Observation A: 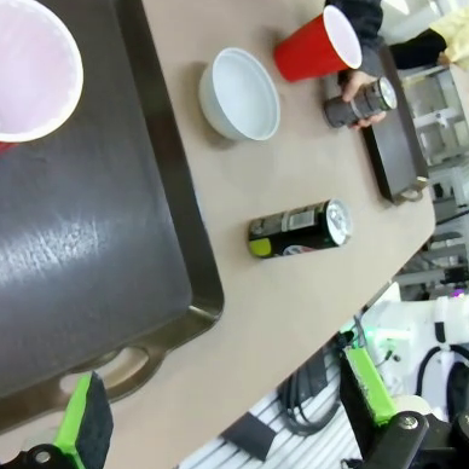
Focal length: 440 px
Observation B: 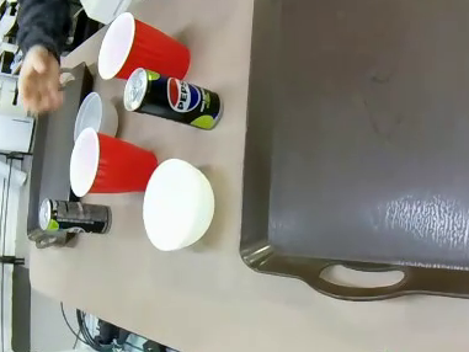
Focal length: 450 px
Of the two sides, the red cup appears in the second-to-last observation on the right.
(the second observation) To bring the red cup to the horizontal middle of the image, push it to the right.
